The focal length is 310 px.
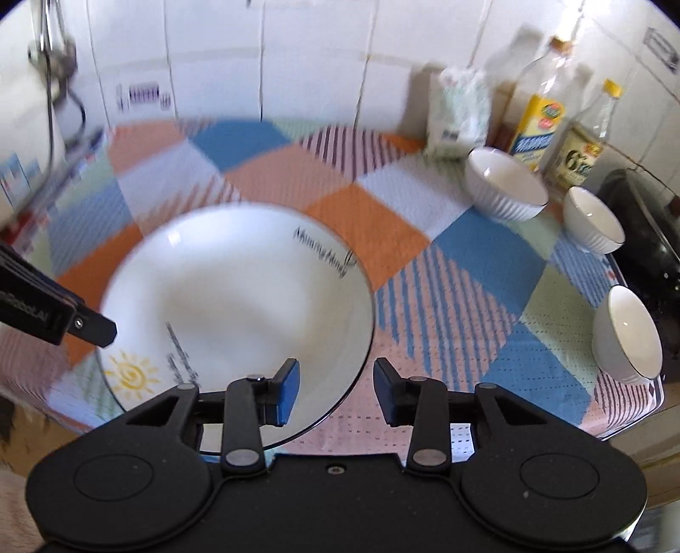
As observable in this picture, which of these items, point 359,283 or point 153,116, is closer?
point 359,283

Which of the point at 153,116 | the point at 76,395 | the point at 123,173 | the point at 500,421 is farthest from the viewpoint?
the point at 153,116

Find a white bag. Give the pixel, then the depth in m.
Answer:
(459, 115), 0.365 m

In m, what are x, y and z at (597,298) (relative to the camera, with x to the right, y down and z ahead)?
(0.352, 0.003, 0.320)

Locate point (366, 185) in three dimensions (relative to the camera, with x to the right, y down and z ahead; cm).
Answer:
(3.7, -13.5, 36.9)

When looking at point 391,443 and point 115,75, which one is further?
point 115,75

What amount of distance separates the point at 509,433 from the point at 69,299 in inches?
6.79

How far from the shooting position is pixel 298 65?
0.37m

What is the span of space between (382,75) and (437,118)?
102mm

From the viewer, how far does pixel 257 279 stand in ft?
0.86

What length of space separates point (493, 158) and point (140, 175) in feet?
1.58

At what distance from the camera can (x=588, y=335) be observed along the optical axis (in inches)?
11.21

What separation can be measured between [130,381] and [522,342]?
0.33 m

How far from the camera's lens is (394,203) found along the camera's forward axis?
356 millimetres

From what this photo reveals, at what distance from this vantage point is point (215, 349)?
8.66 inches

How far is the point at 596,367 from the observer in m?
0.26

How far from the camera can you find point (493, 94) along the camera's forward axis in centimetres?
36.6

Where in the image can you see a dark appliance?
(650,238)

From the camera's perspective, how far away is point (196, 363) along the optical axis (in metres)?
0.21
